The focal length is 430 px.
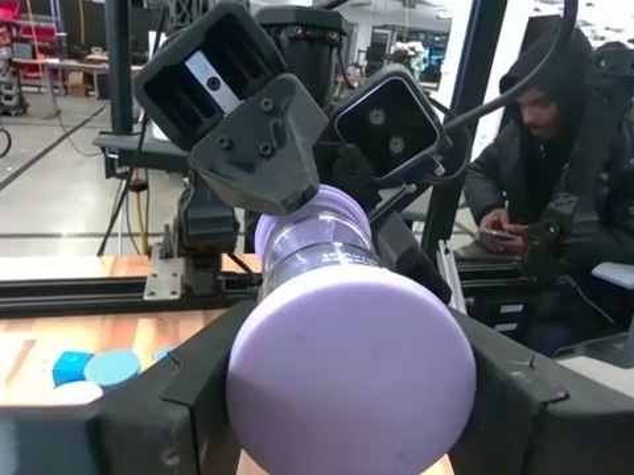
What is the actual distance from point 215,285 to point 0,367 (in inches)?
10.93

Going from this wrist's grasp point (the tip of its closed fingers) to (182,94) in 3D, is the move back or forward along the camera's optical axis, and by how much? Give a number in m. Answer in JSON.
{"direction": "forward", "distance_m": 0.081}

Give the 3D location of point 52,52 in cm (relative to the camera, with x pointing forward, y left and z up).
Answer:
(468.4, 299.6, 209.8)

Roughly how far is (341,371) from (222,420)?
0.84 inches

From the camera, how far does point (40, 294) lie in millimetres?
590

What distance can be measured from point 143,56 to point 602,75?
89.9 centimetres

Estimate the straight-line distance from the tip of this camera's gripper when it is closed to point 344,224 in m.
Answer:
0.03

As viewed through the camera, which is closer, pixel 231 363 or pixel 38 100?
pixel 231 363

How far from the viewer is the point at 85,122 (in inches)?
195.21

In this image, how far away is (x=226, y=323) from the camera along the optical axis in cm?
8.7

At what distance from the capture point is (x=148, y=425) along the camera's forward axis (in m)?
0.04

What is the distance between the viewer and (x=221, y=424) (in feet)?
0.23

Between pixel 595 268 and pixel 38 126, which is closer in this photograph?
pixel 595 268

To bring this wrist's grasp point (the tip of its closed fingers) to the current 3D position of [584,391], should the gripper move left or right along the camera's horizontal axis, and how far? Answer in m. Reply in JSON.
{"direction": "right", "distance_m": 0.033}

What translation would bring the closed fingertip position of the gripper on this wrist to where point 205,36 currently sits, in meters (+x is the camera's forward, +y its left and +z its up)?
(0.070, 0.053, 0.106)

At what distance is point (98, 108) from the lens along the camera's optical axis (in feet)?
17.69

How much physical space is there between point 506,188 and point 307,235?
1.42 metres

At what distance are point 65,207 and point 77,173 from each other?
0.78 m

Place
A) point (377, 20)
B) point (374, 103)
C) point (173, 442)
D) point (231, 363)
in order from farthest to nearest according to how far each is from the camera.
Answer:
point (377, 20)
point (374, 103)
point (231, 363)
point (173, 442)

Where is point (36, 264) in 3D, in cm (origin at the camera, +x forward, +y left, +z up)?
(66.0, 44.9, -4.3)

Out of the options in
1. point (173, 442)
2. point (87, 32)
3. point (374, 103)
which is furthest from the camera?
point (87, 32)

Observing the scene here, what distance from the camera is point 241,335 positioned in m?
0.07

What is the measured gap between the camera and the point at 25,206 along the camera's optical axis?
2.89m

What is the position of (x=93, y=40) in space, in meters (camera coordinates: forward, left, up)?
(4.837, 2.602, 2.292)

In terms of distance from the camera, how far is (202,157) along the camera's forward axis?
179 mm

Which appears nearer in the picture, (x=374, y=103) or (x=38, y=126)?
(x=374, y=103)

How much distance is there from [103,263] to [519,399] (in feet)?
2.40
